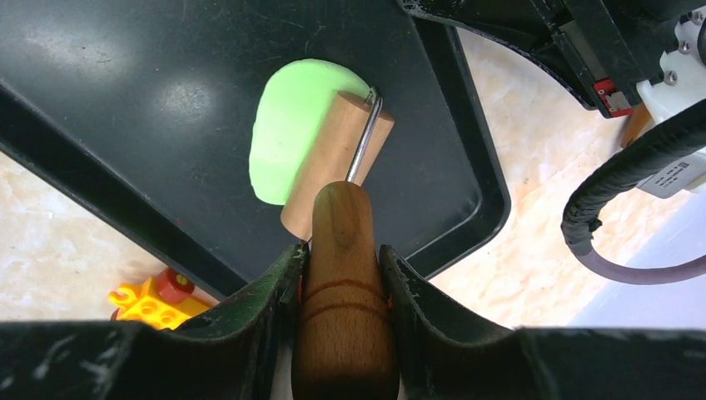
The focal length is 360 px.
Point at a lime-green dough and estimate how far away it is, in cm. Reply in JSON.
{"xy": [302, 87], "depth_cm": 22.8}
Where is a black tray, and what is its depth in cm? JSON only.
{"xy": [133, 75], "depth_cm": 20.0}
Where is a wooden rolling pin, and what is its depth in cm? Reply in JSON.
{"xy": [344, 358], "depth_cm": 9.1}
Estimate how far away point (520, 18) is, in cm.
16.9
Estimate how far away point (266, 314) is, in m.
0.079
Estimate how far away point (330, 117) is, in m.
0.221
